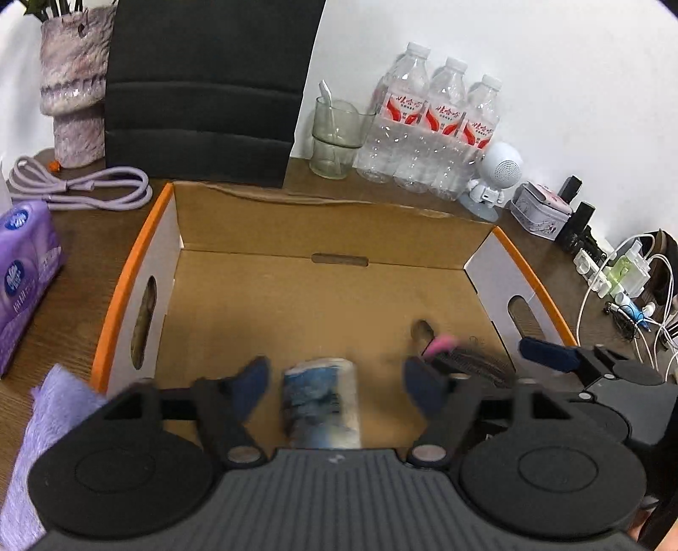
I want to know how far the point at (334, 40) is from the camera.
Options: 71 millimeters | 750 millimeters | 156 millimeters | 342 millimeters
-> 342 millimeters
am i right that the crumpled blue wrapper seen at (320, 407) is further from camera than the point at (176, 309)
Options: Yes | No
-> No
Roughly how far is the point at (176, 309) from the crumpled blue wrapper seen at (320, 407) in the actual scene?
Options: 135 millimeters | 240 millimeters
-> 135 millimeters
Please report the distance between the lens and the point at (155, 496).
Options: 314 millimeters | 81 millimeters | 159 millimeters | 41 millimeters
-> 41 millimeters
